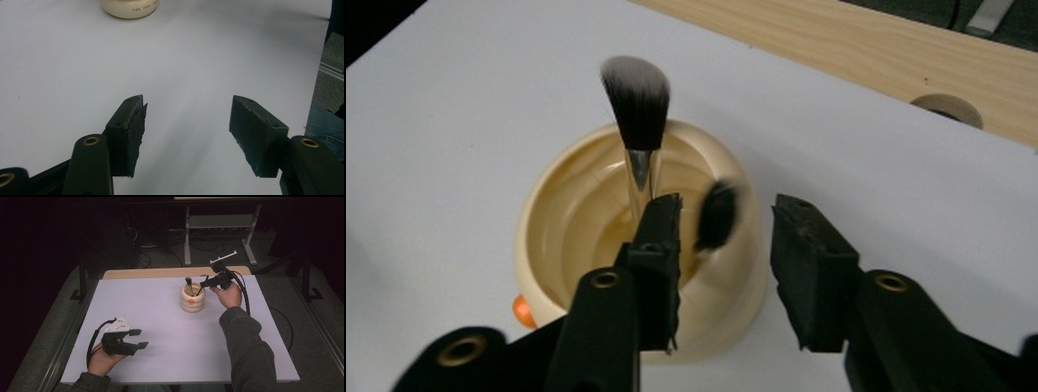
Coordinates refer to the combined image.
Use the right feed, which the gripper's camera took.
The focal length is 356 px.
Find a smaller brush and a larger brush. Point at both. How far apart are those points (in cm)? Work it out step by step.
Smaller brush: at (717, 217), depth ~ 12.0 cm
Larger brush: at (637, 107), depth ~ 13.0 cm
Offset in the image plane ~ 4.9 cm
Depth offset = 13.0 - 12.0 = 1.0 cm
Total distance = sqrt(offset in the image plane**2 + depth offset**2) = sqrt(4.9**2 + 1.0**2) = 5.0 cm
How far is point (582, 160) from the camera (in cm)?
16.0
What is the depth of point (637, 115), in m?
0.132
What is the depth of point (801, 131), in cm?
24.6
